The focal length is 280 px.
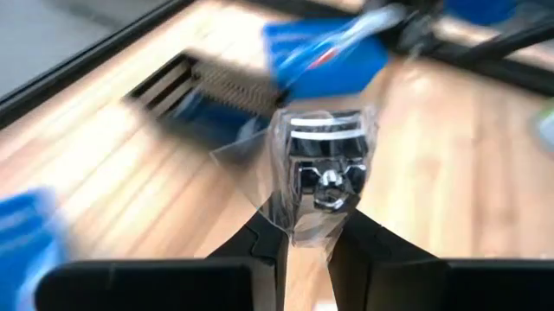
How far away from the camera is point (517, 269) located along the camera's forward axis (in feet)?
0.114

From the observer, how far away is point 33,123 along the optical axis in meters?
0.324

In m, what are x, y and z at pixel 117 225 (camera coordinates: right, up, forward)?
(-0.153, -0.063, 0.262)

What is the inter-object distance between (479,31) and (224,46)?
0.519m

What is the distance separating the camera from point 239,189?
0.979 ft

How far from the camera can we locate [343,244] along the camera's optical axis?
7.5cm

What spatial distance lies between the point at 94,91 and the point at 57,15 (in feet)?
7.449

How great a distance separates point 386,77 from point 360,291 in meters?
0.441

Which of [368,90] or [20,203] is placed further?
[368,90]

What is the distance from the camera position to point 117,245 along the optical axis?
25.1cm

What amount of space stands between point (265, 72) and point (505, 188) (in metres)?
0.348

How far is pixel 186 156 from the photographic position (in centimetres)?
31.7

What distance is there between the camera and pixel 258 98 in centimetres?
35.1

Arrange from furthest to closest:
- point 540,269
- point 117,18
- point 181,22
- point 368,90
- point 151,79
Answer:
point 117,18
point 181,22
point 368,90
point 151,79
point 540,269

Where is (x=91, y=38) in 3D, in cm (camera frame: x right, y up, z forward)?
(-125.5, 80.0, 185.1)

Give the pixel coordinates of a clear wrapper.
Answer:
(322, 164)

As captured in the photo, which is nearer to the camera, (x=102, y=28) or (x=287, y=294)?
(x=287, y=294)

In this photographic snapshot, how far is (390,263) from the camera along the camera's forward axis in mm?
55
